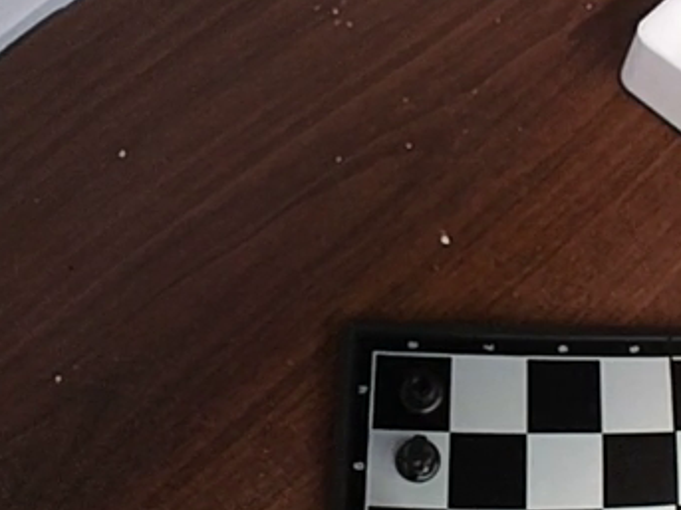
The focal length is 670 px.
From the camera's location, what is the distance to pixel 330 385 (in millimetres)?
292

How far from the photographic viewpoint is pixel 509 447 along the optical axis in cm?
25.6

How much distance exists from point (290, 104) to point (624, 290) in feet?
0.64

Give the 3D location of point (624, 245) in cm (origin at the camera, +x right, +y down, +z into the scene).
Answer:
(13.4, -0.4, 29.8)

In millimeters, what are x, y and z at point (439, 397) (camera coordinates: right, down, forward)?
(40, 58, 265)

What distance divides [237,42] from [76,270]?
15.5 centimetres

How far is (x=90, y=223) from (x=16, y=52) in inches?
5.95

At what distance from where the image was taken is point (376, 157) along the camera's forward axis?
0.33m

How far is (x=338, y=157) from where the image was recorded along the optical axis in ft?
1.09

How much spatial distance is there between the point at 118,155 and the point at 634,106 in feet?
0.92

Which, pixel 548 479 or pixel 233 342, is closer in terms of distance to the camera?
pixel 548 479

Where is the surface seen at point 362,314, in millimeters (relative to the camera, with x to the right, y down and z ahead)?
(10, 27, 302)

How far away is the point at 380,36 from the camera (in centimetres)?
35.9

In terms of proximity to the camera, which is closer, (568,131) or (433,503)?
(433,503)

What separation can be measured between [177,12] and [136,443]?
25.0 centimetres

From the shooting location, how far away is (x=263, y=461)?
0.28 m

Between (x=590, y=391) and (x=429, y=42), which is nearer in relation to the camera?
(x=590, y=391)

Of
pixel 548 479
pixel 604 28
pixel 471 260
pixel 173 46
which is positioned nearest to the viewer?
pixel 548 479

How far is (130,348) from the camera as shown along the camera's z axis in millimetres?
310

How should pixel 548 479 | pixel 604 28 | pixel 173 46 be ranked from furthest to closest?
1. pixel 173 46
2. pixel 604 28
3. pixel 548 479

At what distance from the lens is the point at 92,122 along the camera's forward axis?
36.3 centimetres

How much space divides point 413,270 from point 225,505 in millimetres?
136

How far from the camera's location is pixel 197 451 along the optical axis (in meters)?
0.29
